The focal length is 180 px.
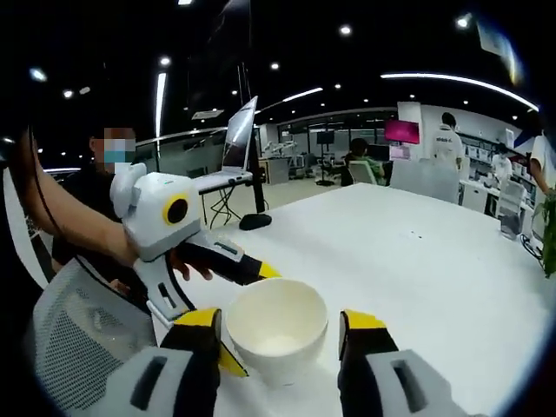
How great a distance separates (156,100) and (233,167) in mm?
3768

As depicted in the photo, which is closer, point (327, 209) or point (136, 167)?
point (136, 167)

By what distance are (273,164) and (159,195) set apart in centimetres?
506.4

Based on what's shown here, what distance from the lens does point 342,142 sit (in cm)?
483.9

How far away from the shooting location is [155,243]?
0.421ft

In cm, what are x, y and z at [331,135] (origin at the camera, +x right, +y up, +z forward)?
(131.9, 225.1, 405.9)

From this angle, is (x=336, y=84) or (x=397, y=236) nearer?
(x=397, y=236)

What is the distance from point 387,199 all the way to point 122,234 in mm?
905

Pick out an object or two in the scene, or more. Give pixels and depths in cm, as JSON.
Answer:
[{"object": "open laptop", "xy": [239, 130], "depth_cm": 57.3}]

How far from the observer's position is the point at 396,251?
0.357 meters

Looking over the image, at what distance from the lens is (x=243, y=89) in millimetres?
551

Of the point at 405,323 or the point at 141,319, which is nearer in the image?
the point at 405,323

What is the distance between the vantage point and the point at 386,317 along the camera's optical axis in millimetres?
207

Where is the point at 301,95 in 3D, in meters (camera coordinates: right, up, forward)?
(0.583, 3.378, 3.902)

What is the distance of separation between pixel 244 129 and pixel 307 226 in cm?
37.0

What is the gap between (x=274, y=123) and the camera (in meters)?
5.440

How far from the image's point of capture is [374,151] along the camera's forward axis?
12.906 feet

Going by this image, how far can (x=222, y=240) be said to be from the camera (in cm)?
19.8
